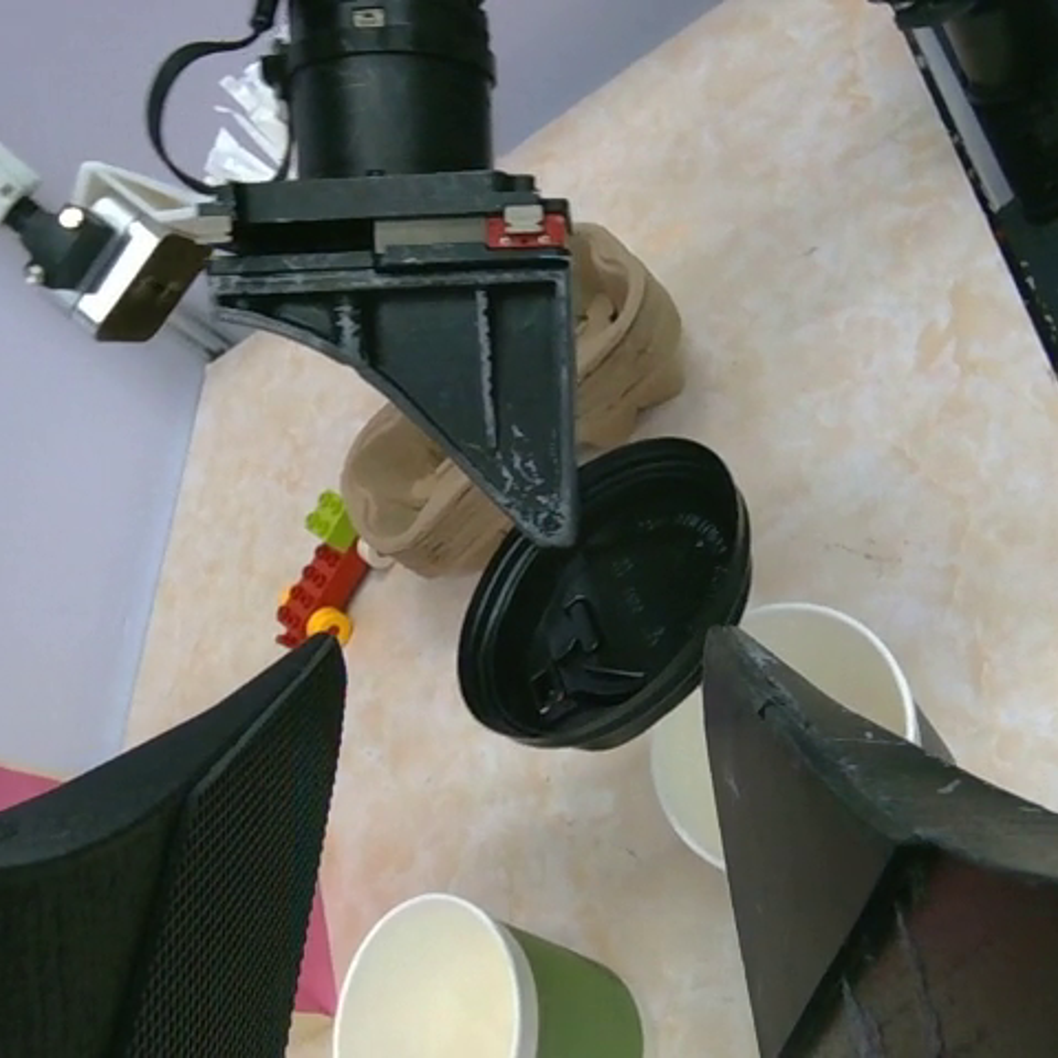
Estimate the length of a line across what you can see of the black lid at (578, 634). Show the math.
True span ≈ 8.8 cm
Edges: (483, 724), (735, 487)
Span in the image = √((735 - 483)² + (724 - 487)²) = 346 px
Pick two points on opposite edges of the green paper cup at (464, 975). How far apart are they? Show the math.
True span ≈ 10.6 cm
Edges: (347, 975), (613, 975)
Span in the image = 613 - 347 = 266 px
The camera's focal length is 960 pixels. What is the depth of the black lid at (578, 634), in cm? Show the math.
Depth = focal length · true span / span in the image = 960 · 8.8 / 346 = 24.4 cm
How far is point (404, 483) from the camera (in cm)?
58.6
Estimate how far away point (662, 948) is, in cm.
40.7
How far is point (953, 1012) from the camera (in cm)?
6.3
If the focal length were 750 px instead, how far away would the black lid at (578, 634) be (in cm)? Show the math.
Depth = focal length · true span / span in the image = 750 · 8.8 / 346 = 19.1 cm
